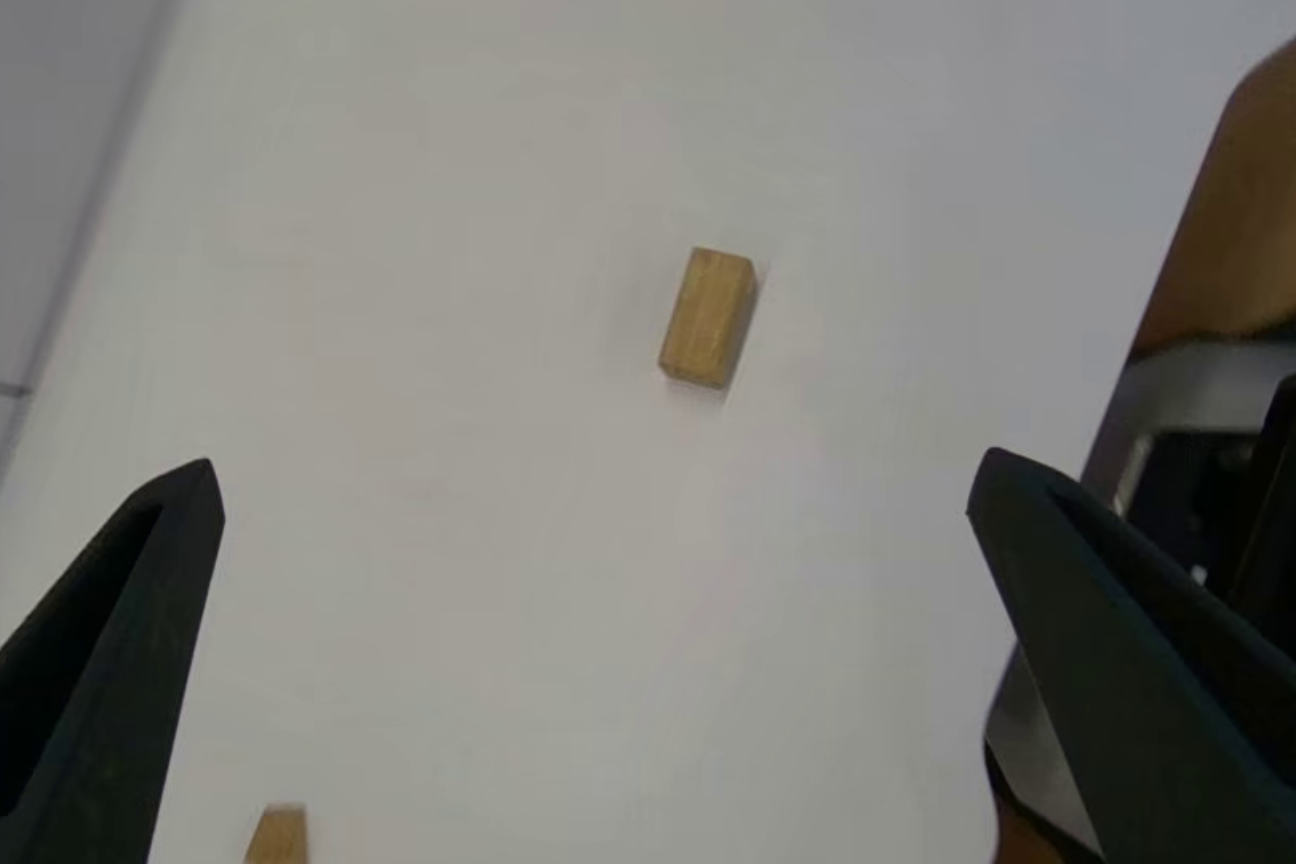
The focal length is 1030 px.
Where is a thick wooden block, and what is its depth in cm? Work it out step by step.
Pixel: (715, 301)
Endpoints: (691, 381), (729, 254)
Size in the image = √((729 − 691)² + (381 − 254)²) = 133 px
Physical size ≈ 6.2 cm
Distance = focal length × physical size ÷ size in the image = 1030 × 6.2 ÷ 133 = 48.0 cm
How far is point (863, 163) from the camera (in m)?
0.509
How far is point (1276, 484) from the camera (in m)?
0.448
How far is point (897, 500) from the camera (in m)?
0.493
